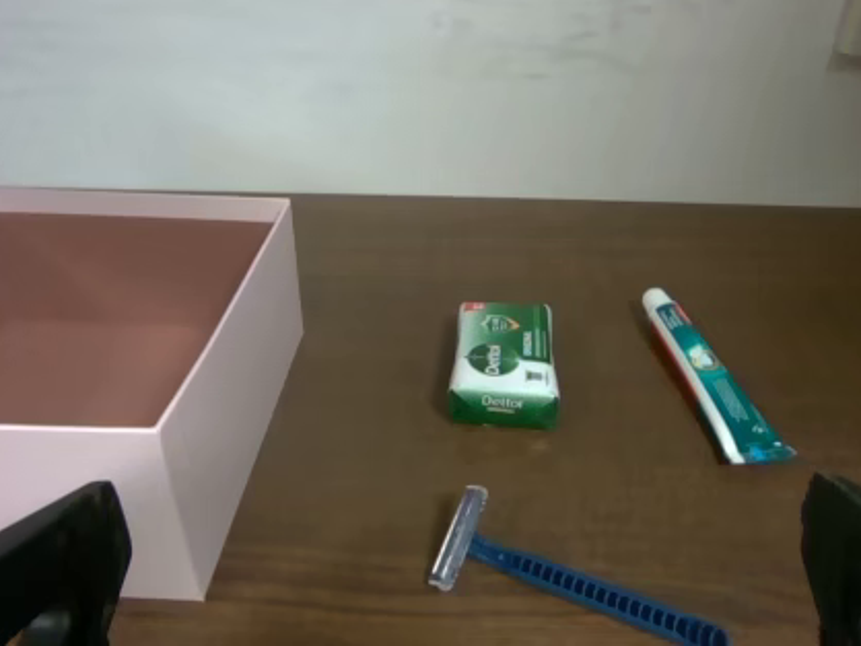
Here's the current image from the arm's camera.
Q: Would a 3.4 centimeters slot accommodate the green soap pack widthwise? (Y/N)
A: N
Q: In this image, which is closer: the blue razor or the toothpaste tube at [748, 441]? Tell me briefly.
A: That's the blue razor.
